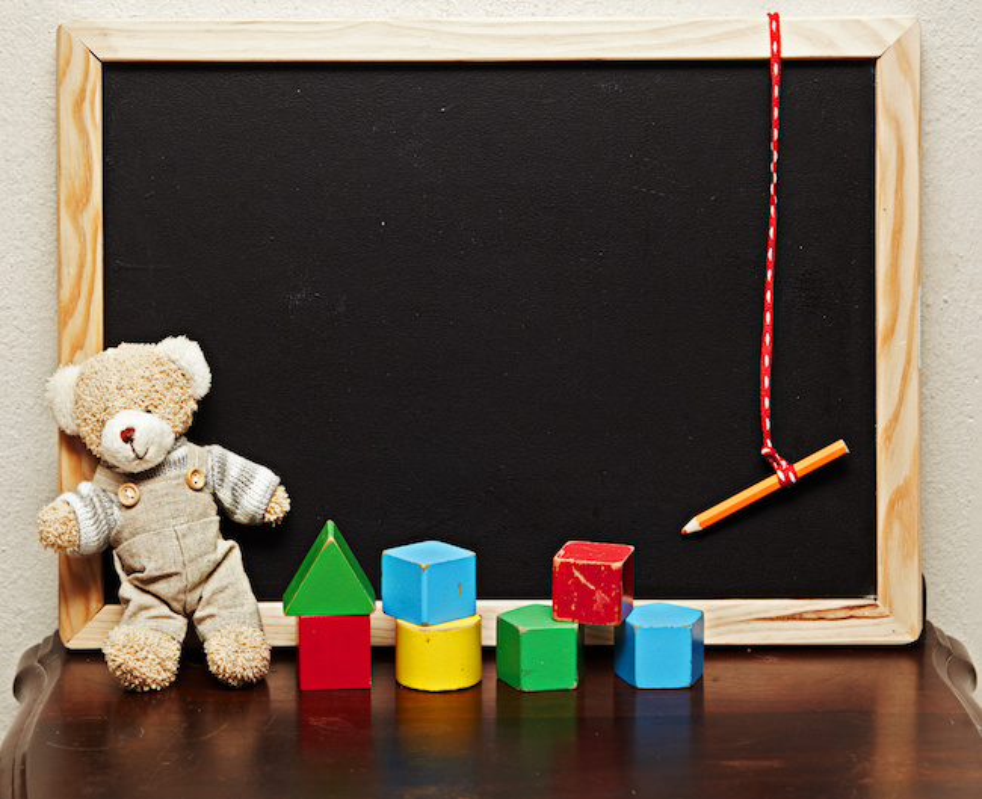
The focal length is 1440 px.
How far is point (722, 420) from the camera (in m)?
0.664
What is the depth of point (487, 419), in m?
0.663
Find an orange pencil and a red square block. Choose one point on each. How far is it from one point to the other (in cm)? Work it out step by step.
Orange pencil: pixel (762, 488), depth ≈ 65.9 cm
Red square block: pixel (594, 582), depth ≈ 59.6 cm
Difference across the image ≈ 8.8 cm
Depth difference = 65.9 - 59.6 = 6.3 cm
Total distance = √(difference across the image² + depth difference²) = √(8.8² + 6.3²) = 10.8 cm
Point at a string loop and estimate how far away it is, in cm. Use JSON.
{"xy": [769, 263], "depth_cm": 65.7}
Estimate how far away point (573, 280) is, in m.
0.661
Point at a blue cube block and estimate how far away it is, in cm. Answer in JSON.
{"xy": [429, 582], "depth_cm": 59.7}
